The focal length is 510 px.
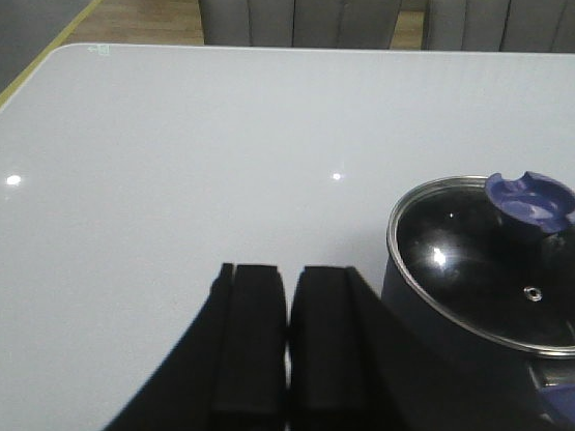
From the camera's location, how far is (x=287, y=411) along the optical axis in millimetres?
82

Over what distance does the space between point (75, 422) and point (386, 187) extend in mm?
364

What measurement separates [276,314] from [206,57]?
0.77 m

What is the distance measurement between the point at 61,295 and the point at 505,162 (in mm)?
495

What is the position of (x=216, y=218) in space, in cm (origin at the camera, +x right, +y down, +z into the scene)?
(-7.2, 0.2, 51.1)

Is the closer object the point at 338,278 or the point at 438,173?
the point at 338,278

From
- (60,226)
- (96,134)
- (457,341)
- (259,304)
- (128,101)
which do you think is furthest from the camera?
(128,101)

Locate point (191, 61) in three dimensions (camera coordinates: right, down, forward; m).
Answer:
(-0.152, -0.242, 0.788)

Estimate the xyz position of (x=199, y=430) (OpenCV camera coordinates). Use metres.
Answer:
(-0.011, 0.026, 0.066)

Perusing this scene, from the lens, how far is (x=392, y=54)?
2.742 feet

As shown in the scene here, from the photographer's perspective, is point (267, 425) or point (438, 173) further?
point (438, 173)

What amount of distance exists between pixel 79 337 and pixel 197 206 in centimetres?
17.1

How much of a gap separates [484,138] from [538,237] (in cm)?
35.7

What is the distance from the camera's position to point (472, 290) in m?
0.32

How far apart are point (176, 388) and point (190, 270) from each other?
39.0cm

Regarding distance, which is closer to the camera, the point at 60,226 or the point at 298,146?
the point at 60,226

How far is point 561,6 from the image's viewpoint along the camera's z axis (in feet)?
3.87

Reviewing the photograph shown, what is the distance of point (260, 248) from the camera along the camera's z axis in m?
0.48

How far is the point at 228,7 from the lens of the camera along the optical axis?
1.14 m

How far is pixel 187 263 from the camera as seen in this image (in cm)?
46.4

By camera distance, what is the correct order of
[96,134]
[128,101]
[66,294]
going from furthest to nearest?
[128,101] > [96,134] > [66,294]

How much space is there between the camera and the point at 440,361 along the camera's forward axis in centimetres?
8.0

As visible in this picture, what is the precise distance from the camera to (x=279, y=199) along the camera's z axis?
536 millimetres
